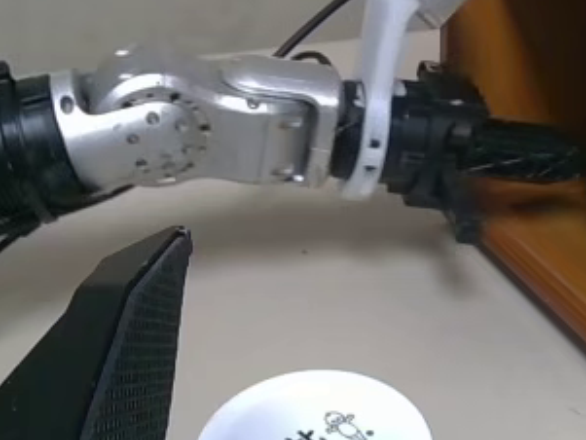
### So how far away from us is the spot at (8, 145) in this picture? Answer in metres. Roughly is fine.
0.31 m

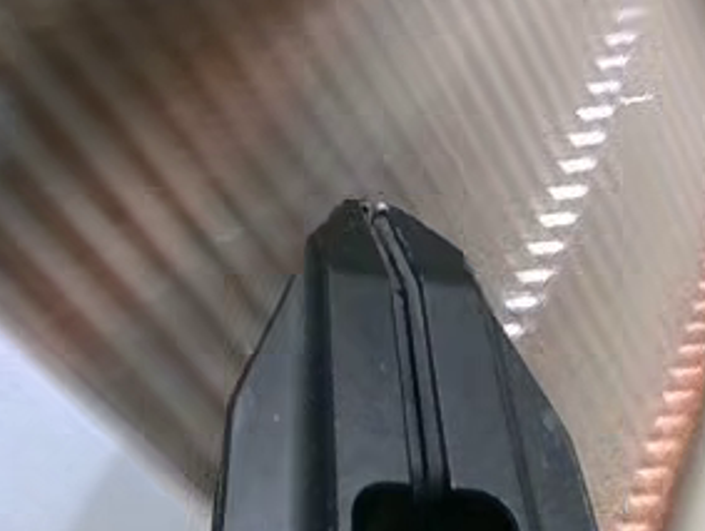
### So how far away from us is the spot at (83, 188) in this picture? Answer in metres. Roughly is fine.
0.12 m

